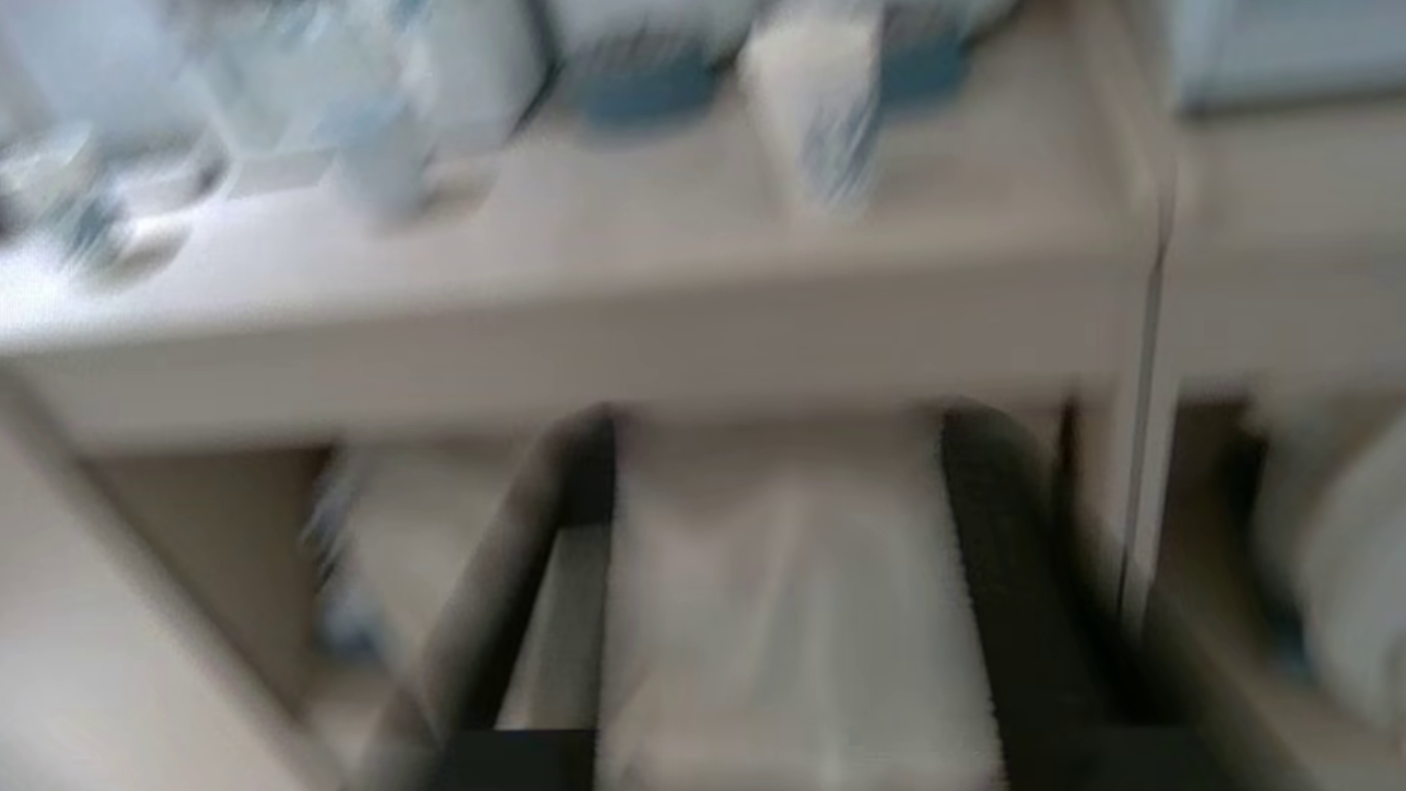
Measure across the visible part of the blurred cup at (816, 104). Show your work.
True span ≈ 7.3 cm
Opposite edges: (748, 101), (879, 107)
Apparent span = sqrt((879 - 748)^2 + (107 - 101)^2) = 131 px
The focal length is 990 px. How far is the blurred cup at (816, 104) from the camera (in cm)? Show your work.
Distance = focal length * true span / apparent span = 990 * 7.3 / 131 = 55.2 cm
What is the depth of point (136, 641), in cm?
94.5
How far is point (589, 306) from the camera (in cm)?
59.3
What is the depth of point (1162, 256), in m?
0.507
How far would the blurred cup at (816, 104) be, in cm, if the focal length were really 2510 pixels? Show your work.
Distance = focal length * true span / apparent span = 2510 * 7.3 / 131 = 139.9 cm
